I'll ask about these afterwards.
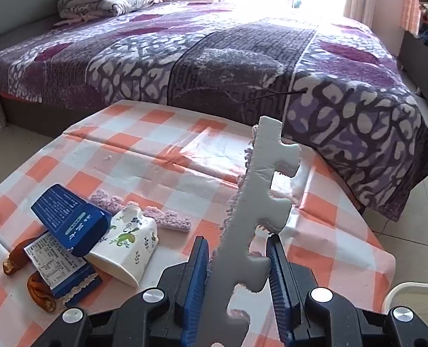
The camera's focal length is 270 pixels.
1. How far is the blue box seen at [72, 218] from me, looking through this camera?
26.2 cm
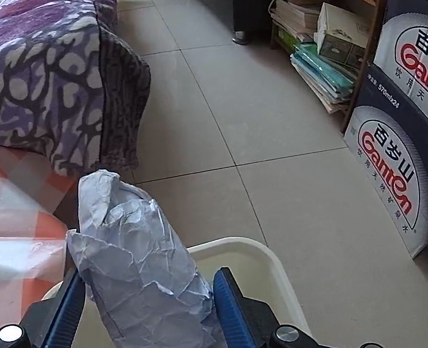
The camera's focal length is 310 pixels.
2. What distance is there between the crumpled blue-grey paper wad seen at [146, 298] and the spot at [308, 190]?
61.2 cm
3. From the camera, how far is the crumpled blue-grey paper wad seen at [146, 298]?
9.5 cm
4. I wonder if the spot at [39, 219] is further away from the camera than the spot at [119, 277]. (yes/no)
Yes
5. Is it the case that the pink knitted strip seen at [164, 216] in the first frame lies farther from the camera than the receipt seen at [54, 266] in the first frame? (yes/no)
Yes
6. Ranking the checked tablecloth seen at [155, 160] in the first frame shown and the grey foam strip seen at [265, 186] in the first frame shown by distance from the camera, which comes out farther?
The checked tablecloth
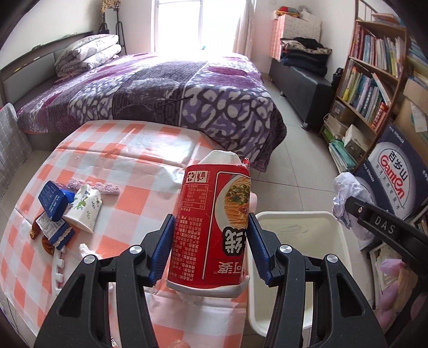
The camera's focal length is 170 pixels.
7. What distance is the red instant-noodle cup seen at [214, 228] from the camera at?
9.4 cm
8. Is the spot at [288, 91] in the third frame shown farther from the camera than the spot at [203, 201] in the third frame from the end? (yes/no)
Yes
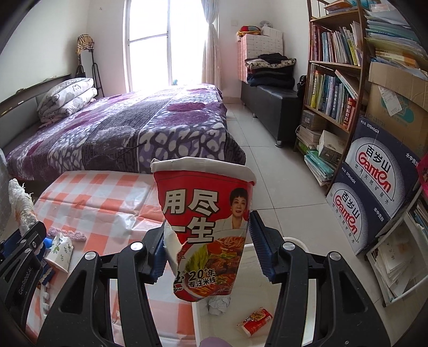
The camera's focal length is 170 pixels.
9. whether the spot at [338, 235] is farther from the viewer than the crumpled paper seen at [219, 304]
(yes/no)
Yes
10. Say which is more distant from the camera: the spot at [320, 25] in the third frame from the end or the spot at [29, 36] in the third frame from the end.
The spot at [320, 25] in the third frame from the end
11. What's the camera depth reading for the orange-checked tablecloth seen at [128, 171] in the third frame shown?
31.7 cm
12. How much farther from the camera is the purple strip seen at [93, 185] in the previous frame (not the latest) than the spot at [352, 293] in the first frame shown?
4.4 cm
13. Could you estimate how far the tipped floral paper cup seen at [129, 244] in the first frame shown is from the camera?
26.5 cm
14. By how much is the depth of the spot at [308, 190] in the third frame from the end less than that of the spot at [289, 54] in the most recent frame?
67.9 cm
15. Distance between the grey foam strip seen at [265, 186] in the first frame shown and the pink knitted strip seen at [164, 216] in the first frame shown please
23.3 cm
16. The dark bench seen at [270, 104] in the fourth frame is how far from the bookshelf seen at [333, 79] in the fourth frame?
57.3 cm
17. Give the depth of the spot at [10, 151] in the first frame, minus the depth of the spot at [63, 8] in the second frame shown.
48.5 cm
